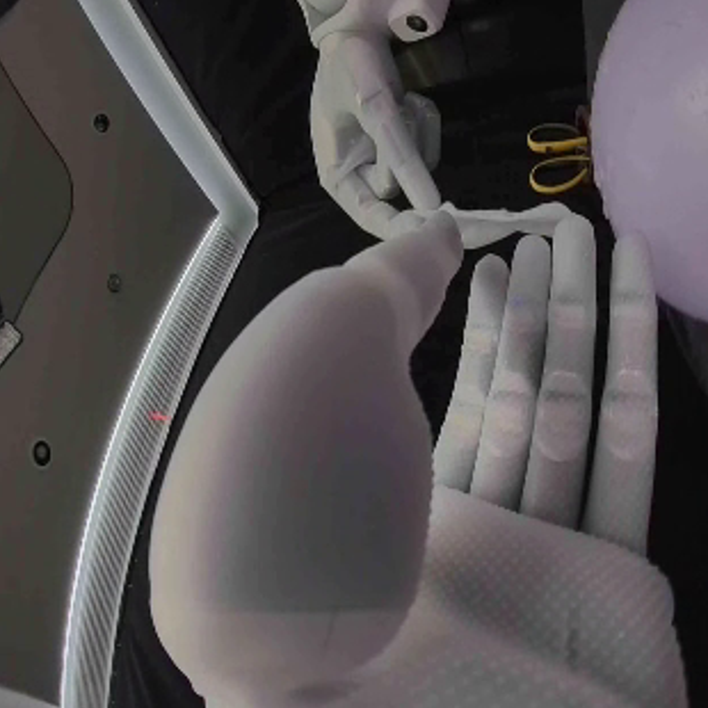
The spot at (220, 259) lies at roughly 1.44 m from the camera.
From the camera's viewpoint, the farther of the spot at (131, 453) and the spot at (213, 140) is the spot at (213, 140).
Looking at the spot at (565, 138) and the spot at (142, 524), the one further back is the spot at (142, 524).
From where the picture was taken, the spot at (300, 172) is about 1.29 m away.
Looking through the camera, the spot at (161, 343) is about 1.23 m away.
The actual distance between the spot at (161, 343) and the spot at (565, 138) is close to 1.47 m.
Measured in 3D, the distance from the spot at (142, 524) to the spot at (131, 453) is 0.24 m.
